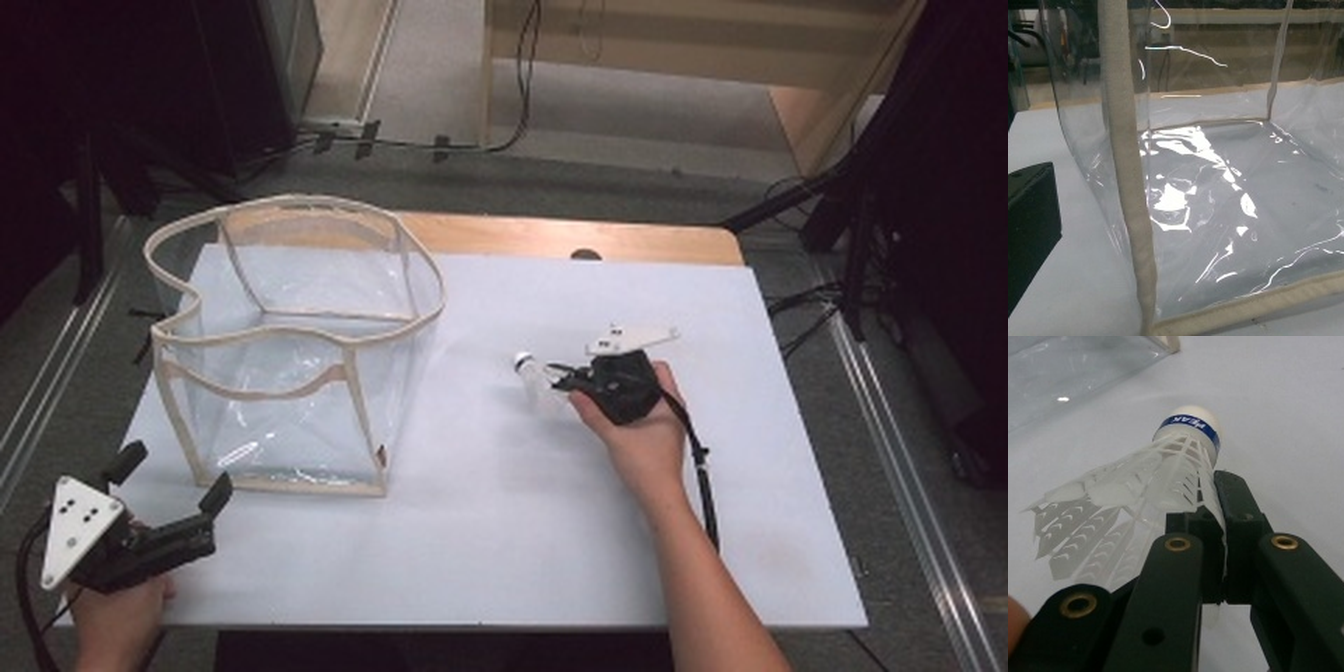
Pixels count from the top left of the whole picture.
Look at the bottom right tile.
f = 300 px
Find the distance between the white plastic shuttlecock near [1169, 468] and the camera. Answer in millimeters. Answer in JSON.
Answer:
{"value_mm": 115}
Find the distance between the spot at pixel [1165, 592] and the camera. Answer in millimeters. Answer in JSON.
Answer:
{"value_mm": 61}
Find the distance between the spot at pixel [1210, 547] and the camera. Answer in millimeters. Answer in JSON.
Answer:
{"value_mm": 88}
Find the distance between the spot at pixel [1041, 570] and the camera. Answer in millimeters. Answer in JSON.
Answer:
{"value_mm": 160}
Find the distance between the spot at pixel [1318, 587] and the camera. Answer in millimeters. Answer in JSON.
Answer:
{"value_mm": 60}
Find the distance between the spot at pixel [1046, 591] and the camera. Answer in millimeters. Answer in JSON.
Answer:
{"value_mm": 153}
